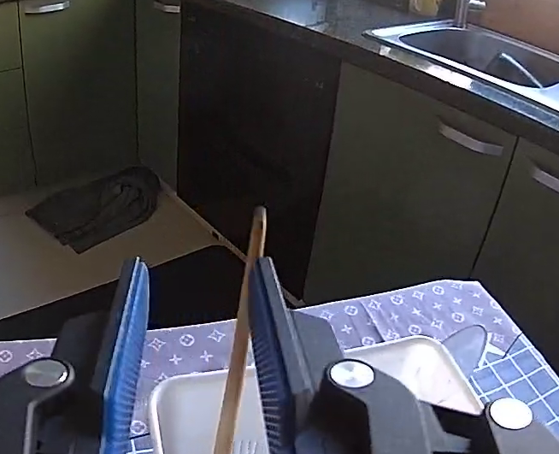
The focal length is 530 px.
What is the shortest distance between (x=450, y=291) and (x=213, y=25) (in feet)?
3.363

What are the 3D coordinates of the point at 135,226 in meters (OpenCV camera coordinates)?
(-0.482, 0.002, 1.729)

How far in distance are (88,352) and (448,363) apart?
0.666ft

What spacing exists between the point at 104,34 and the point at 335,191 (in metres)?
0.945

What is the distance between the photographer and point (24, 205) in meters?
1.703

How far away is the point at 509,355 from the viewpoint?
0.462 metres

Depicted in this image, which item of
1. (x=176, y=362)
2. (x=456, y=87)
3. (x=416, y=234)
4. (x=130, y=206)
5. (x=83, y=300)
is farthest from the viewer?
(x=130, y=206)

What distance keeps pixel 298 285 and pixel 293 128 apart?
1.414 ft

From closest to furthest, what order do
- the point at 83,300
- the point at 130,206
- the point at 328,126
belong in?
the point at 328,126 → the point at 83,300 → the point at 130,206

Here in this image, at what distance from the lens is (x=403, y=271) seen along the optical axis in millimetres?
1087

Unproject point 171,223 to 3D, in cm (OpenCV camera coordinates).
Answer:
(-36.6, -0.9, 176.5)

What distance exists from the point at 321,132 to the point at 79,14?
889 millimetres

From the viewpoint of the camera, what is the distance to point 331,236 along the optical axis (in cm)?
123.1

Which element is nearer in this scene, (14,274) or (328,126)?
(328,126)

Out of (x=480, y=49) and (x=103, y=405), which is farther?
(x=480, y=49)

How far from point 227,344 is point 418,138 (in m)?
0.632

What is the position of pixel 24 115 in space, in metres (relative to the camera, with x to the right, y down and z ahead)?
(-0.809, -0.341, 1.506)

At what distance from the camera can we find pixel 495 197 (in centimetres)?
85.5

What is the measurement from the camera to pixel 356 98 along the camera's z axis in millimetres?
1018

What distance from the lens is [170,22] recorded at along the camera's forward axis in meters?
1.439

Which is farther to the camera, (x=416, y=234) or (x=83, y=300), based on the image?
(x=83, y=300)

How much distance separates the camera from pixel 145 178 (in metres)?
1.909

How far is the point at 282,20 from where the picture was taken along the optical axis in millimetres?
1090
